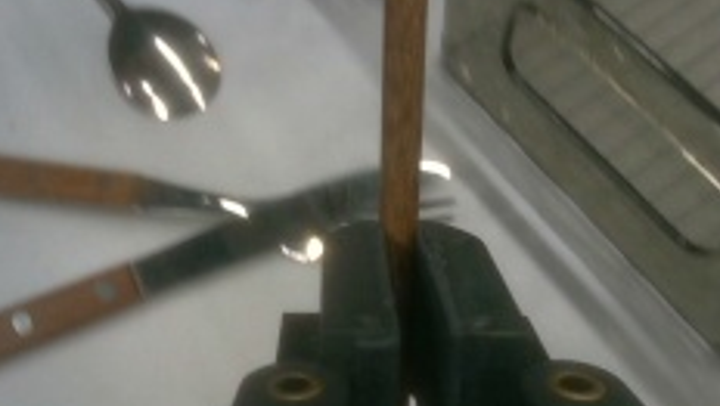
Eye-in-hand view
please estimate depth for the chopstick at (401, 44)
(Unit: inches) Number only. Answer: 3.4
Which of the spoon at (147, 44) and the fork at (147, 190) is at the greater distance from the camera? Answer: spoon
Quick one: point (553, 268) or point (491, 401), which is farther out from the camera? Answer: point (553, 268)
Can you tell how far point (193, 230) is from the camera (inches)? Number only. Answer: 8.9
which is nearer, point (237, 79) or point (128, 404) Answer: point (128, 404)
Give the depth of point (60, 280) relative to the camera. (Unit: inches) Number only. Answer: 8.7
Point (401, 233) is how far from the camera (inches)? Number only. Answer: 3.6
